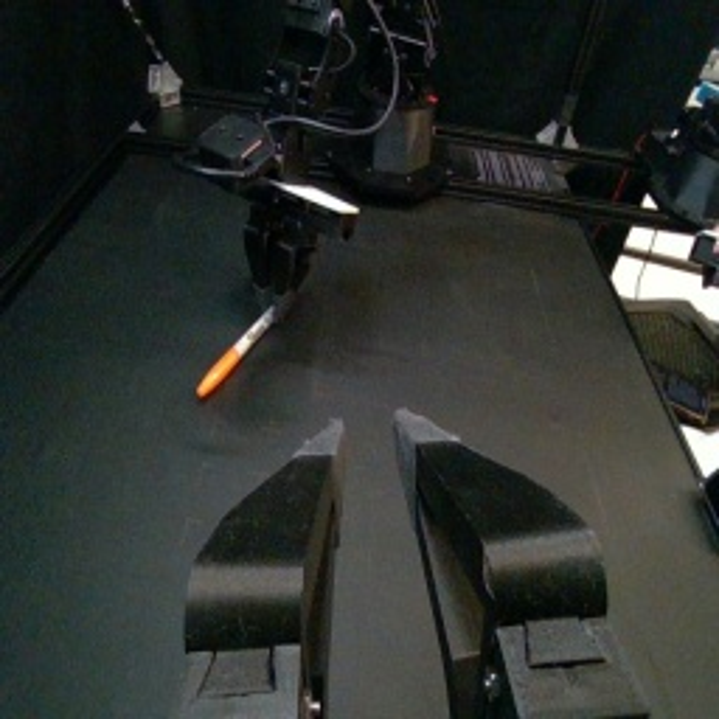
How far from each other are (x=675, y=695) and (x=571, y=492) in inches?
5.14

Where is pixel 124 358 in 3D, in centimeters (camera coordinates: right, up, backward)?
(-24.0, 0.5, -44.8)

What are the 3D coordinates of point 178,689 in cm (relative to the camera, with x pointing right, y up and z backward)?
(-12.0, -16.2, -28.9)

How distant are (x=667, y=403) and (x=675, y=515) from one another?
0.12m

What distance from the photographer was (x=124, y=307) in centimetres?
49.0

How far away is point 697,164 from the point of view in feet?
2.17

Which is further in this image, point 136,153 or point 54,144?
point 136,153

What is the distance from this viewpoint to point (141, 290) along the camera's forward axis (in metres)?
0.51

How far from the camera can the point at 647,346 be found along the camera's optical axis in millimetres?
779

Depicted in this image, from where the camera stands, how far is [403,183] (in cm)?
66.0

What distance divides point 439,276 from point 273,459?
0.959 ft

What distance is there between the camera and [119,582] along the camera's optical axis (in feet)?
1.06

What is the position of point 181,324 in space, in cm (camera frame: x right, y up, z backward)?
(-19.6, 3.3, -48.3)

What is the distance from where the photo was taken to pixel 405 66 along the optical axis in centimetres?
61.8

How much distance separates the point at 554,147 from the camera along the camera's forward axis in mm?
805

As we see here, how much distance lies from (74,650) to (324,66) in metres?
0.41

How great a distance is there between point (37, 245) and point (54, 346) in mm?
144

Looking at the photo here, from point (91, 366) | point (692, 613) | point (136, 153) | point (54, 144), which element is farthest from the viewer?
point (136, 153)

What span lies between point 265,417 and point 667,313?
808 mm

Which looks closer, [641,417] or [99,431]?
[99,431]

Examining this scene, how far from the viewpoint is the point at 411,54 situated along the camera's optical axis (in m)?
0.61

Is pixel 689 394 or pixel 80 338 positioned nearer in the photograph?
pixel 80 338

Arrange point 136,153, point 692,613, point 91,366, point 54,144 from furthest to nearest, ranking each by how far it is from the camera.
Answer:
1. point 136,153
2. point 54,144
3. point 91,366
4. point 692,613
